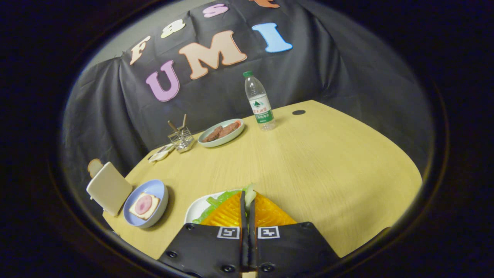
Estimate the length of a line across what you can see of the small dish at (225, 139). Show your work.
Real span ~ 21.7 cm
Edge pixels: (199, 143), (244, 123)
Span in pixels = sqrt((244 - 199)**2 + (143 - 123)**2) = 49 px
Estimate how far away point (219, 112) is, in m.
0.779
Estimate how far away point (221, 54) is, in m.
0.570
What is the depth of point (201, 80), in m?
0.666
